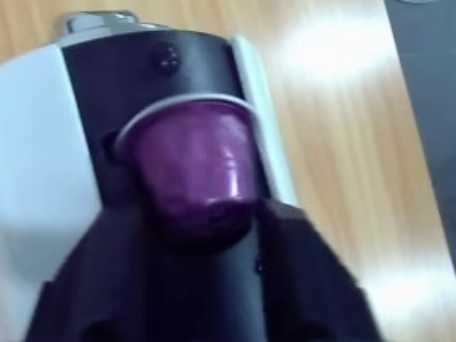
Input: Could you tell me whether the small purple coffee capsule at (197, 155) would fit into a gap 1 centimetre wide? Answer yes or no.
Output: no
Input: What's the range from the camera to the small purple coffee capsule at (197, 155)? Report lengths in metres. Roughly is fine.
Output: 0.11 metres
